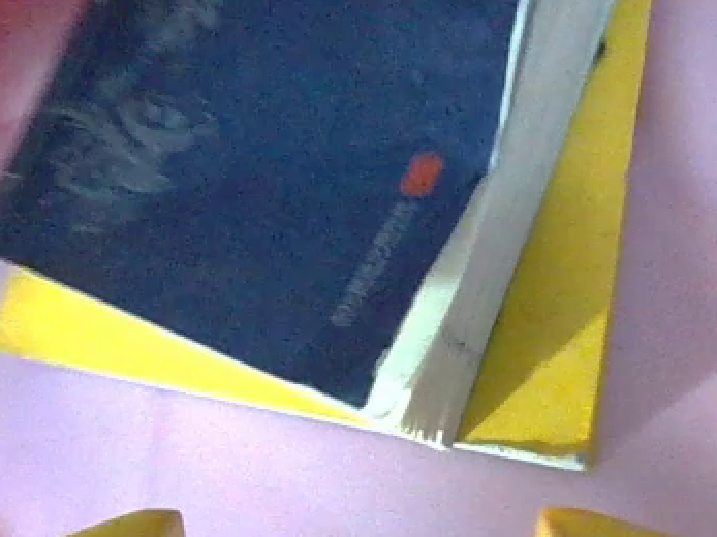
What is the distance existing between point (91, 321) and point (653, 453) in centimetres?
15.3

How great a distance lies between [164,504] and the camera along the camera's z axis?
0.201 metres

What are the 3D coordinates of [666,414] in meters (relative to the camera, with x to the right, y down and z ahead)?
(0.060, 0.028, 0.158)

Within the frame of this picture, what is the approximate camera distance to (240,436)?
198mm

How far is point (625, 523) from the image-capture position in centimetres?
8.5

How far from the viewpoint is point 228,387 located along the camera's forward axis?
20.4 centimetres

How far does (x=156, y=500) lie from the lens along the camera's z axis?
20.2 cm

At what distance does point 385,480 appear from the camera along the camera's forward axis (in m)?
0.179

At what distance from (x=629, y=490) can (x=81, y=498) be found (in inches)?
5.43

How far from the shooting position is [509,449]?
0.551 feet

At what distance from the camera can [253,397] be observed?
20.0 centimetres

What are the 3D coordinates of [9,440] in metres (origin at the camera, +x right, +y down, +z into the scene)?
(-0.100, 0.049, 0.230)

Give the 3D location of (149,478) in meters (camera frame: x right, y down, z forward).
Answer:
(-0.053, 0.053, 0.205)

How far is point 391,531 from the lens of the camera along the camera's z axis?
0.573 ft
